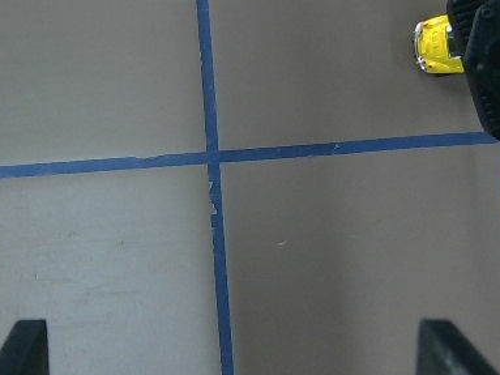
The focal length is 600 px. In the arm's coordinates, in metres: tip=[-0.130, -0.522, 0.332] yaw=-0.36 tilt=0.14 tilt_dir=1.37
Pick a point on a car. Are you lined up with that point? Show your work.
Car: at (436, 55)
Going straight down, the gripper lands at: (206, 199)
Offset right in the picture ~ 0.182 m
Offset up in the picture ~ 0.112 m
Picture right, in the arm's axes = (cos(yaw), sin(yaw)) = (cos(-0.36), sin(-0.36)) = (0.936, -0.352)
Picture up, in the arm's axes = (-sin(yaw), cos(yaw)) = (0.352, 0.936)
Move = offset right * picture right + offset up * picture up = 0.182 * (0.936, -0.352) + 0.112 * (0.352, 0.936) = (0.210, 0.041) m
Goal = tip + move = (-0.130, -0.522) + (0.210, 0.041) = (0.080, -0.481) m
Length of the move = sqrt(0.210**2 + 0.041**2) = 0.214 m
Lined up (within 0.02 m)? 0.214 >= 0.02, so no
